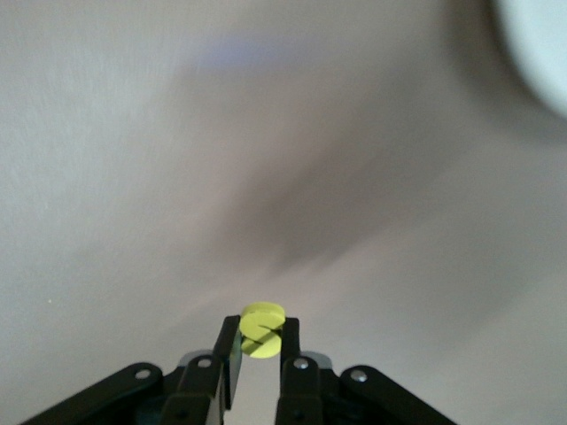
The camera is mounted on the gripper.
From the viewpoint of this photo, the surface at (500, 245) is 24 cm away.
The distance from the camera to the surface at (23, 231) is 19 cm.
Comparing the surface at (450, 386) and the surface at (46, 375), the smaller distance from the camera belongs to the surface at (46, 375).
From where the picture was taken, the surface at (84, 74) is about 17 cm away.
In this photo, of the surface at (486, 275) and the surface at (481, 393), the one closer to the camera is the surface at (486, 275).
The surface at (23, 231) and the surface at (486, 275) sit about 30 cm from each other.
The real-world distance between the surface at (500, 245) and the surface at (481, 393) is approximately 14 cm.
